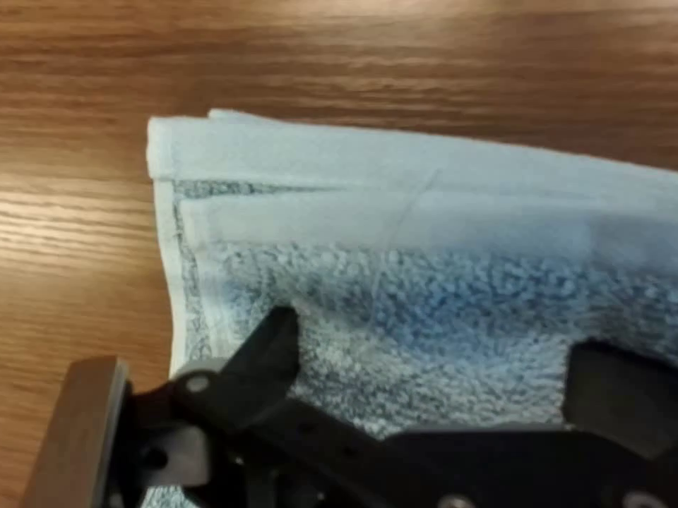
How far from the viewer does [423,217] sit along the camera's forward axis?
13.7 cm

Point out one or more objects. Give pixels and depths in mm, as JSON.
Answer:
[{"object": "cloth", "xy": [384, 218], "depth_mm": 140}]

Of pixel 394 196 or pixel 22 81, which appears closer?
pixel 394 196

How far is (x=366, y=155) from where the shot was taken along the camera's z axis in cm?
13.7

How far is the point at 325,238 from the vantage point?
145 millimetres

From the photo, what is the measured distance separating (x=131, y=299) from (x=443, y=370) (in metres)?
0.108

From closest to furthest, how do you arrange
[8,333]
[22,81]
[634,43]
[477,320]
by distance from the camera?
[634,43] → [477,320] → [22,81] → [8,333]

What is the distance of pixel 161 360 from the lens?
0.183 meters

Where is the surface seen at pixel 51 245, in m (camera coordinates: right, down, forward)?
(-0.102, -0.003, 0.184)

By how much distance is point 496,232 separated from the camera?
133 millimetres

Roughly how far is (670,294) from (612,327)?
1.6cm

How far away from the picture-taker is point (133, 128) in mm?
162

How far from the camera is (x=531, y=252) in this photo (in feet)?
0.437

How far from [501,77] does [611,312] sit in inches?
2.63

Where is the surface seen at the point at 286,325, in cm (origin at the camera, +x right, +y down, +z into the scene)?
(-1.5, 2.0, 14.3)

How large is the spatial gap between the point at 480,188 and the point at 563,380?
0.059 m

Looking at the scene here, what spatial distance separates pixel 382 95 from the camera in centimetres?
13.9

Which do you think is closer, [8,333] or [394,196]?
[394,196]
